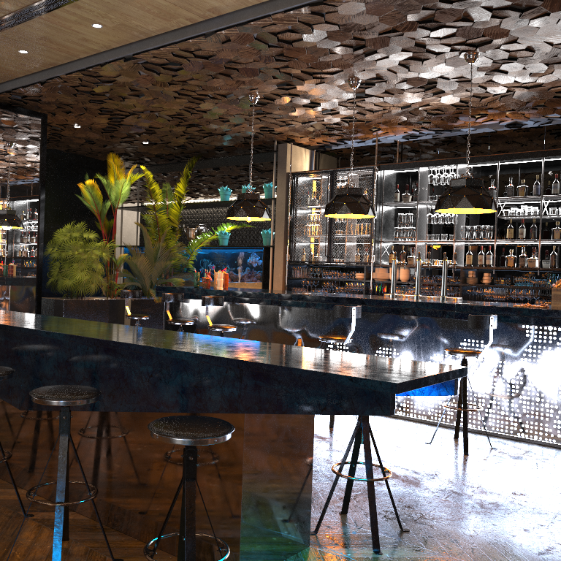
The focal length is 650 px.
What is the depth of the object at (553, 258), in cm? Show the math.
Opposite edges: (553, 245), (553, 268)
Real size ≈ 29.7 cm
Size in pixels = 268 - 245 = 23 px
Distance = focal length * real size / size in pixels = 650 * 29.7 / 23 = 839.3 cm
